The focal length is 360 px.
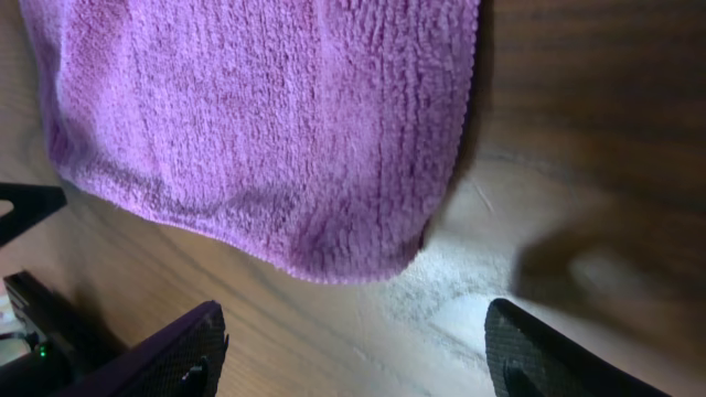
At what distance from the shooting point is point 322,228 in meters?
0.121

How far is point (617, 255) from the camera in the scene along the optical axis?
0.085 metres

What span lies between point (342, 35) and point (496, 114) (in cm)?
4.6

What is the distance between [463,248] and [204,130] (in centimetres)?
12.3

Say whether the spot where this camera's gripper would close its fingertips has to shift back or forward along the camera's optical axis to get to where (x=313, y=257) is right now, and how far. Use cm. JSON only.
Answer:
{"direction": "forward", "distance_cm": 2.7}

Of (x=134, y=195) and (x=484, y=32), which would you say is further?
(x=134, y=195)

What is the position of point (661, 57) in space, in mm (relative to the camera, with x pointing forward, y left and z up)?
(72, -63, 28)

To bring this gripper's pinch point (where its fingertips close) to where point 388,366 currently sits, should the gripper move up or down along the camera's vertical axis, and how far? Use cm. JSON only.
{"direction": "down", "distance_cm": 3.0}

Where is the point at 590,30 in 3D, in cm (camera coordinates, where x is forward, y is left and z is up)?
(7.7, -5.3, 3.6)

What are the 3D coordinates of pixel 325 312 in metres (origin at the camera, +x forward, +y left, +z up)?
(0.149, 0.010, -0.048)

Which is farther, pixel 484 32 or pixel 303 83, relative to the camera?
pixel 303 83

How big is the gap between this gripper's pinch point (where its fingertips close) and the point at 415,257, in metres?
0.035

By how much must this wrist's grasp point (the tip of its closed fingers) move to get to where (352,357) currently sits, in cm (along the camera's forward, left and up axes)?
(5.3, -0.1, -3.2)

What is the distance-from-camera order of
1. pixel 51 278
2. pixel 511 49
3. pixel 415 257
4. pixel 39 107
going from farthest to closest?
pixel 51 278 → pixel 39 107 → pixel 415 257 → pixel 511 49

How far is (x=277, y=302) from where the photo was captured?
0.166m

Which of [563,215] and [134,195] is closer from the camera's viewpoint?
[563,215]

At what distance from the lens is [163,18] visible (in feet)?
0.521

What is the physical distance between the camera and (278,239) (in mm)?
135

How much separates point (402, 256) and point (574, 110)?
0.198 feet

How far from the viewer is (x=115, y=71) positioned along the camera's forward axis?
190 millimetres

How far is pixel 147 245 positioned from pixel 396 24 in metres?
0.214

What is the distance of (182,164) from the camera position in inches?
7.02

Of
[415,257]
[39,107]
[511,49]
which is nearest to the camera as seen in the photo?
[511,49]

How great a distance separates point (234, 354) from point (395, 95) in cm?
17.7

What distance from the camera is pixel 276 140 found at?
13.9cm

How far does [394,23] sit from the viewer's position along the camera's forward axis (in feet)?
0.294

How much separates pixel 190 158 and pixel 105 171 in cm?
8.7
